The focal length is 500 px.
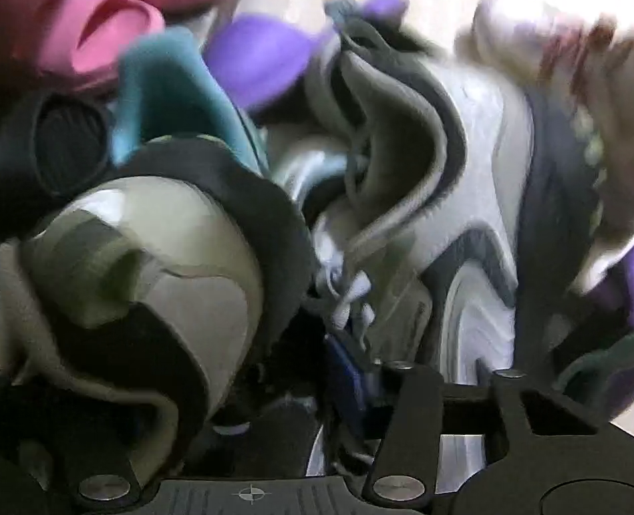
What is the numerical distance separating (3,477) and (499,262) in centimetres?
15.6

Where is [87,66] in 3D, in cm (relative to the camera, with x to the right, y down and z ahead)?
(-18.0, -15.2, 34.3)

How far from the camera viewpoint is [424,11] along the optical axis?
460 millimetres

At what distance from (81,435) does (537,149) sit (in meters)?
0.169

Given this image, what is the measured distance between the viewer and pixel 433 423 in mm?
82

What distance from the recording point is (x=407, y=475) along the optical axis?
68mm

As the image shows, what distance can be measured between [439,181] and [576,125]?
0.070 meters

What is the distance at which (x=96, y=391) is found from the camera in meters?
0.083

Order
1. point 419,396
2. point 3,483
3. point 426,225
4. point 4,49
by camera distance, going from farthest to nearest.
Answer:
point 4,49
point 426,225
point 419,396
point 3,483

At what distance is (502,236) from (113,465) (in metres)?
0.142

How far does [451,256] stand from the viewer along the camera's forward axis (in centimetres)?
15.9

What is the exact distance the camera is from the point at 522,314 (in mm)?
173

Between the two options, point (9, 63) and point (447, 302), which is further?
point (9, 63)

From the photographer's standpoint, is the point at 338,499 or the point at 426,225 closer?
the point at 338,499

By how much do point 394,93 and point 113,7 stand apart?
31.6 cm

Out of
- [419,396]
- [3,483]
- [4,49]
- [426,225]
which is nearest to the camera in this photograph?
[3,483]

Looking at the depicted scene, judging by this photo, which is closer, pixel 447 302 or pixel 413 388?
pixel 413 388

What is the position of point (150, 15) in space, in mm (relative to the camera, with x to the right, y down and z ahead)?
(-136, -203, 365)

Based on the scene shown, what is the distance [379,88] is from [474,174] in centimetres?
4.5

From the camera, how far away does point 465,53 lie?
0.437 metres

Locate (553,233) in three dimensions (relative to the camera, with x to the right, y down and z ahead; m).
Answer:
(0.089, -0.008, 0.171)

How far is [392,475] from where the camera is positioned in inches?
2.64

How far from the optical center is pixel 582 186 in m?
0.171
